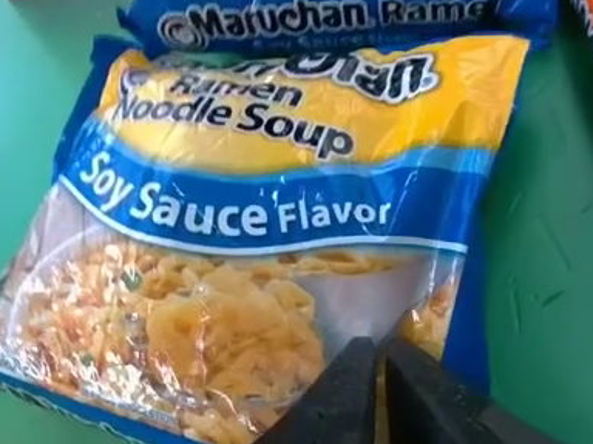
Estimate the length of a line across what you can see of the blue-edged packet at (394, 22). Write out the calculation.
True span ≈ 13.0 cm
Endpoints: (121, 22), (555, 22)
Span in pixels = 555 - 121 = 434 px
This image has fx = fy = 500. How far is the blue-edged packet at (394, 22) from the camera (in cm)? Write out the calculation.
Depth = focal length × true span / span in pixels = 500 × 13.0 / 434 = 15.0 cm
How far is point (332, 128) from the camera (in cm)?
11.2
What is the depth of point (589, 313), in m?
0.107
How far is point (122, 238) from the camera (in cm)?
11.5
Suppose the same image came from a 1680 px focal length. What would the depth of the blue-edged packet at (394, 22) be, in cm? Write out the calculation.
Depth = focal length × true span / span in pixels = 1680 × 13.0 / 434 = 50.3 cm
